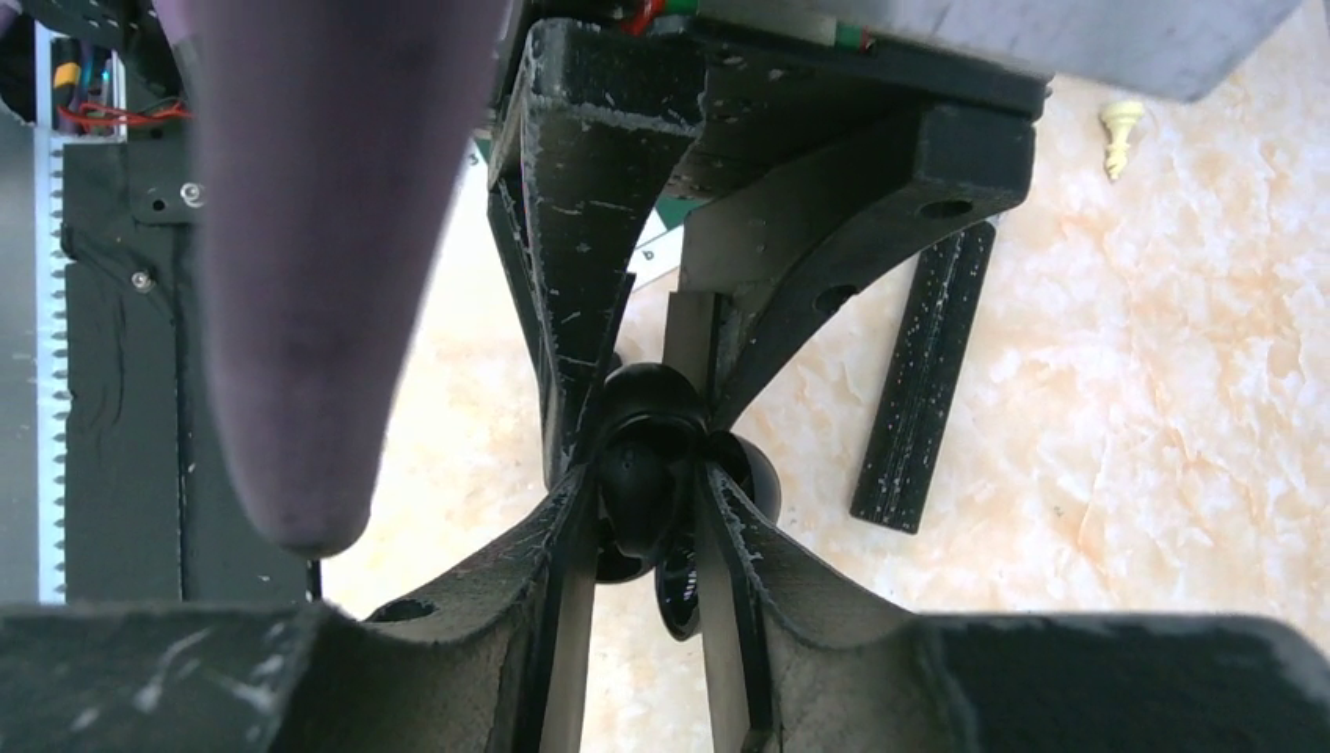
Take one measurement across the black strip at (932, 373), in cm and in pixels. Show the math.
Actual size ~ 3.9 cm
Endpoints: (889, 361), (957, 380)
Size in the image = sqrt((957 - 889)**2 + (380 - 361)**2) = 71 px
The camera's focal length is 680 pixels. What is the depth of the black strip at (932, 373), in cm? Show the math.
Depth = focal length * actual size / size in the image = 680 * 3.9 / 71 = 37.4 cm
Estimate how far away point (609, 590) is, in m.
0.38
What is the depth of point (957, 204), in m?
0.10
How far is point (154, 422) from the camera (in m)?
0.35
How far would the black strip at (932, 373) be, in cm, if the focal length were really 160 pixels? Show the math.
Depth = focal length * actual size / size in the image = 160 * 3.9 / 71 = 8.8 cm
